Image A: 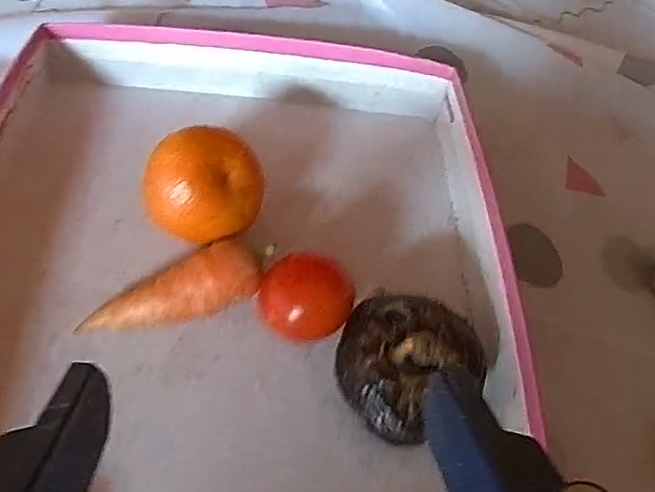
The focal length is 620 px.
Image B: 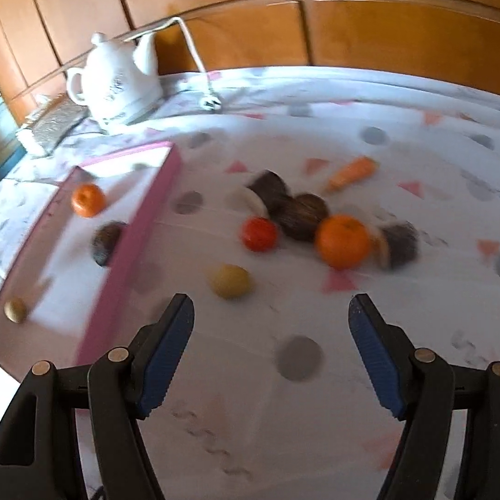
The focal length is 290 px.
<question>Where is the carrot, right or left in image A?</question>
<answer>left</answer>
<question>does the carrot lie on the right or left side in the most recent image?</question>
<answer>right</answer>
